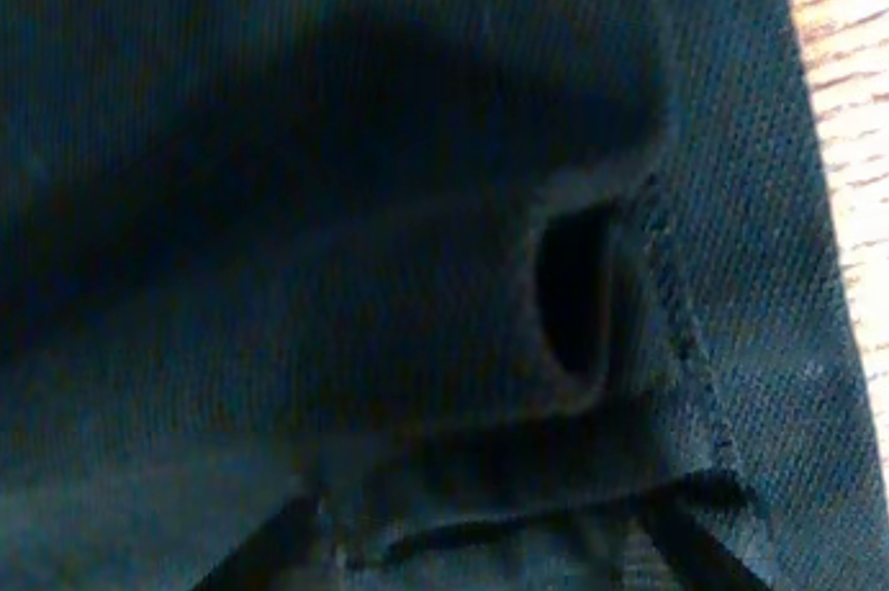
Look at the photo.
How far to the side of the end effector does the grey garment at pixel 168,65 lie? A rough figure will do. left 3 centimeters
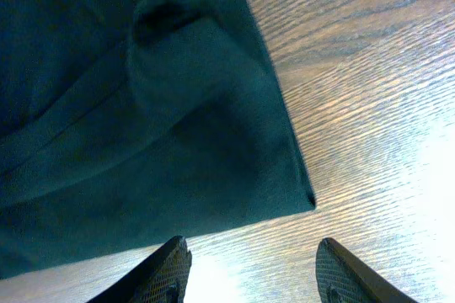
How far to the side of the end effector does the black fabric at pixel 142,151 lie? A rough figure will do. left 7 centimeters
